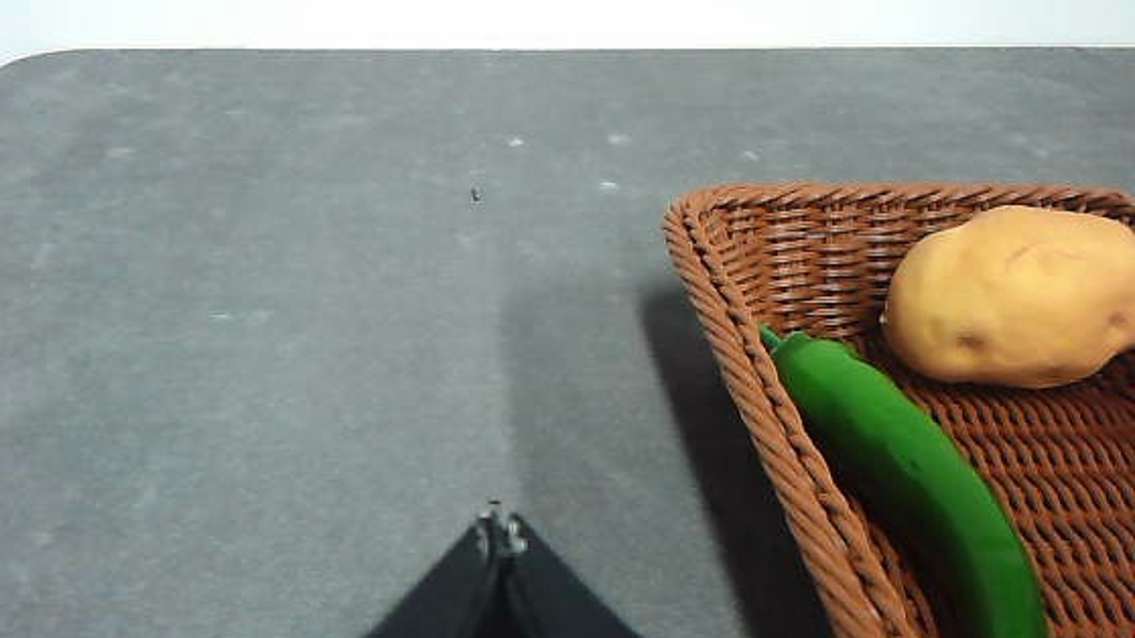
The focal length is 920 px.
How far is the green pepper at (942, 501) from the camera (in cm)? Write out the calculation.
True size ~ 3.0 cm
Endpoints: (890, 532), (981, 479)
Size in the image = sqrt((981 - 890)**2 + (532 - 479)**2) = 105 px
Distance = focal length * true size / size in the image = 920 * 3.0 / 105 = 26.3 cm
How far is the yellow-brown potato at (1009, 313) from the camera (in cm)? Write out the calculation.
True size ~ 6.2 cm
Endpoints: (1009, 208), (1009, 383)
Size in the image = 383 - 208 = 175 px
Distance = focal length * true size / size in the image = 920 * 6.2 / 175 = 32.6 cm
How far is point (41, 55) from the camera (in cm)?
69.3
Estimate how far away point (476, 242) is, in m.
0.454
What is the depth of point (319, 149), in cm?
54.7
